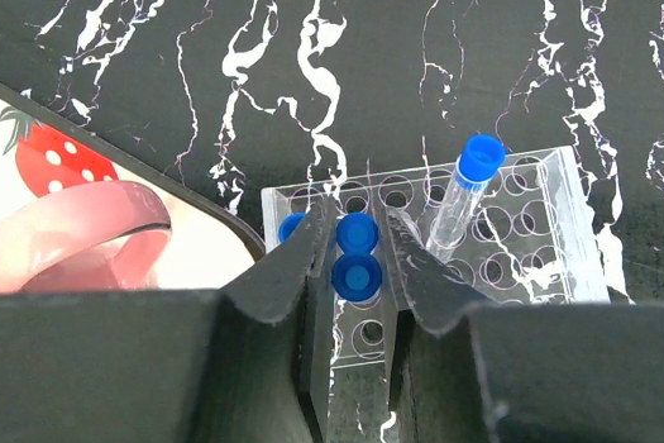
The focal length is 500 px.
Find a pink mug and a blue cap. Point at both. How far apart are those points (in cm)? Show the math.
Pink mug: at (94, 236), depth ≈ 13.1 cm
Blue cap: at (356, 271), depth ≈ 11.9 cm
Offset in the image plane ≈ 7.0 cm
Depth offset = 13.1 - 11.9 = 1.2 cm
Straight-line distance = sqrt(offset in the image plane^2 + depth offset^2) = sqrt(7.0^2 + 1.2^2) = 7.1 cm
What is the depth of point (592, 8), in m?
0.260
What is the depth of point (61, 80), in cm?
26.3
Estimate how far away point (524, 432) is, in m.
0.038
